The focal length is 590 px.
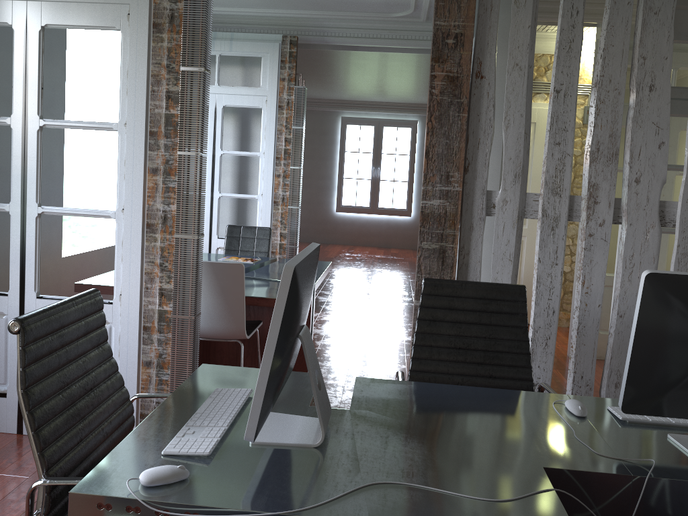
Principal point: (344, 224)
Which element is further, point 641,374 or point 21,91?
point 21,91

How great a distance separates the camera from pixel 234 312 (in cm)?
333

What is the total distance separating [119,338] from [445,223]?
1.71 metres

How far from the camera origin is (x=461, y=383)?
92.3 inches

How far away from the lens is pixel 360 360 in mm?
4649

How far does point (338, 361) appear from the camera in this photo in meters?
4.58

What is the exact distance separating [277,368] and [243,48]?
508cm

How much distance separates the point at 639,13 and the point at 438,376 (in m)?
1.80

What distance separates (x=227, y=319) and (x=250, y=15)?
3819 mm

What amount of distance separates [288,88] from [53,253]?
3.41 meters

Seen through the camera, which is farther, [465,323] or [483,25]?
[483,25]

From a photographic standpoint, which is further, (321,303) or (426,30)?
(321,303)

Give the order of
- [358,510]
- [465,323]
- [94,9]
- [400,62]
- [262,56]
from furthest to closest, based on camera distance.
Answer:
[400,62]
[262,56]
[94,9]
[465,323]
[358,510]

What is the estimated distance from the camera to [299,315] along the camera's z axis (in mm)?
1447

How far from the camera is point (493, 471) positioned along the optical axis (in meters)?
1.42

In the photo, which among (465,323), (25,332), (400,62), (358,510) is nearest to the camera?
(358,510)

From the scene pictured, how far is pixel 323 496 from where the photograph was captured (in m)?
1.27

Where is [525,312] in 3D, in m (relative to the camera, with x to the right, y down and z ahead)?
(0.73, 0.35, 2.39)

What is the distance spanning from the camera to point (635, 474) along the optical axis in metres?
1.45

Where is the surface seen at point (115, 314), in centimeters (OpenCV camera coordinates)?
(-114, 45, 297)

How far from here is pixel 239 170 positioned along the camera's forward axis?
638cm

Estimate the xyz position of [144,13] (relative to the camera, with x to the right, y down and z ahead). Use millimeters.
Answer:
(-950, -1009, 2836)

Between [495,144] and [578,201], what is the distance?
0.50m
